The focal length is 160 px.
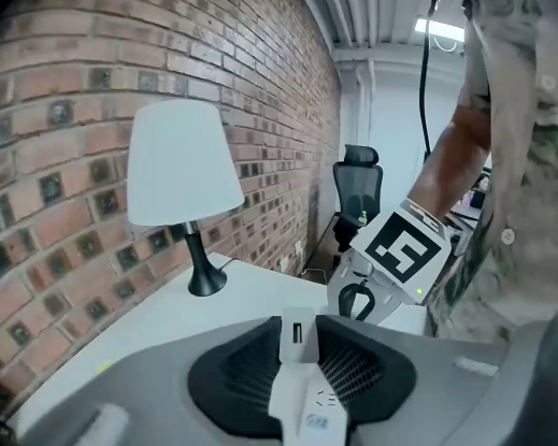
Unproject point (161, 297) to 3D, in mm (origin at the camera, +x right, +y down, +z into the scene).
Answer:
(-278, 166, 316)

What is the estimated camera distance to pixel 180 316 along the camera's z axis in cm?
27.0

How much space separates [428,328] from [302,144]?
113.6 cm

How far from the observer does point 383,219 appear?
126 mm

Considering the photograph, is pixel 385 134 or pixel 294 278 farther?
pixel 385 134

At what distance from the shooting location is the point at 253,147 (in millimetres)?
611

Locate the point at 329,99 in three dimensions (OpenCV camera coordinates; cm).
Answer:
(52.5, -138.9, 154.1)

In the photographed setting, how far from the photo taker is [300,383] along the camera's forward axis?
160 millimetres

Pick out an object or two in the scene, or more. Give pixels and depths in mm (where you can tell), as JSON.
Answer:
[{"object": "lamp", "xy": [180, 167], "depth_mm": 206}, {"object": "white charger", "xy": [309, 409]}]

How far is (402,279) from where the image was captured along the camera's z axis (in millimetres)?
120

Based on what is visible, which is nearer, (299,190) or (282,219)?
(282,219)

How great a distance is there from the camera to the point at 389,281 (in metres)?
0.145

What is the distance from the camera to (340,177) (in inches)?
46.54

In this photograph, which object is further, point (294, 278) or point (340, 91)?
point (340, 91)

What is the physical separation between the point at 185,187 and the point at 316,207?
57.69 inches

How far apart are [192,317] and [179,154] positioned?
0.287 meters

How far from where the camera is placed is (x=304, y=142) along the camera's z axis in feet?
3.527

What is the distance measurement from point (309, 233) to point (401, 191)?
5.815 feet
